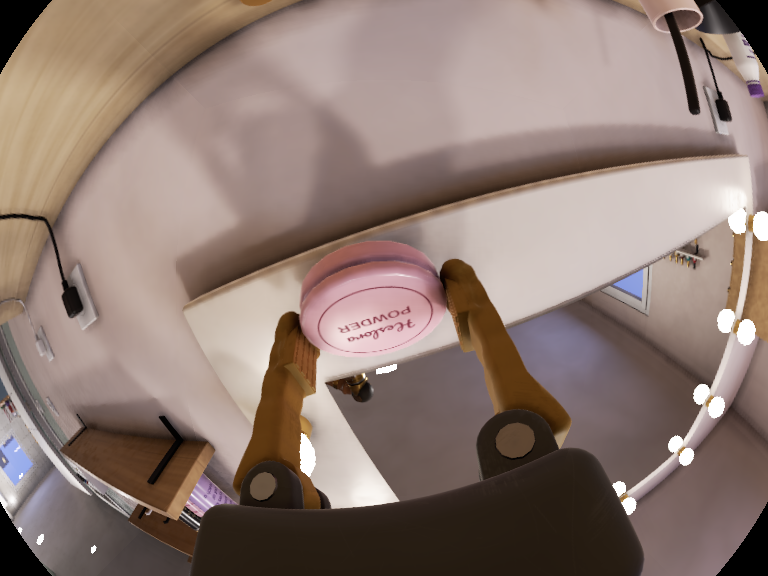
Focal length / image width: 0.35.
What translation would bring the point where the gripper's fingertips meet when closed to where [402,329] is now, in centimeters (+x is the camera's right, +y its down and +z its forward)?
(1.4, 0.9, -0.3)

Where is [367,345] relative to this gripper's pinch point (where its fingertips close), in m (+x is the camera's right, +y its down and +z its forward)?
(-0.004, 0.019, 0.003)

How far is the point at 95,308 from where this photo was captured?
208 millimetres

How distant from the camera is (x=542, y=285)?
16.3 cm

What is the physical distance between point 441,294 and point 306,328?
6.3 centimetres

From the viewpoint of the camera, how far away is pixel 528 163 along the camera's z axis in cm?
17.0

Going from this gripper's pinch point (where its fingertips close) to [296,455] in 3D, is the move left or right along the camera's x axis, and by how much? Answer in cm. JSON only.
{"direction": "left", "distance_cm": 2.6}

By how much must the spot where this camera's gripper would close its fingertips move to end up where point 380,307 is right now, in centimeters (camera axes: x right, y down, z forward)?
(0.3, -0.4, -2.0)

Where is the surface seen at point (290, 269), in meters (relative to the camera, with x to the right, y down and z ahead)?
(-0.059, -0.012, 0.160)

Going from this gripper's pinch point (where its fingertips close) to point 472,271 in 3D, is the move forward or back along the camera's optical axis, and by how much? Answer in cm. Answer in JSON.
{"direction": "back", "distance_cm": 1.9}

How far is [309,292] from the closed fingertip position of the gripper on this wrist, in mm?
38

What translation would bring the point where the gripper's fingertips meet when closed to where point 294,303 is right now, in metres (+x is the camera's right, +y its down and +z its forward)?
(-0.054, -0.002, 0.032)

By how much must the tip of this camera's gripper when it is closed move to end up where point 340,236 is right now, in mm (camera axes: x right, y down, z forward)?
(-27, -49, 54)

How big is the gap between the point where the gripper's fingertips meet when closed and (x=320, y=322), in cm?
3.2

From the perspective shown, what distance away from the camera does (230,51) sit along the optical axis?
136 millimetres

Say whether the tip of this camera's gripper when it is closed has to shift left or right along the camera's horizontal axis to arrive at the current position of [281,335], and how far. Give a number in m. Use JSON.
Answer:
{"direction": "left", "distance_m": 0.045}

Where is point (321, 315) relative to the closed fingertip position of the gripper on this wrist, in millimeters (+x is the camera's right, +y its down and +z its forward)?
(-22, 0, -24)

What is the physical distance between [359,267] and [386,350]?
0.07 m

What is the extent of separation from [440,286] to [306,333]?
2.57 inches

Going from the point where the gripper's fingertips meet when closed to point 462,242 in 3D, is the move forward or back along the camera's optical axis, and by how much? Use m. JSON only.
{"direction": "forward", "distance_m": 0.020}
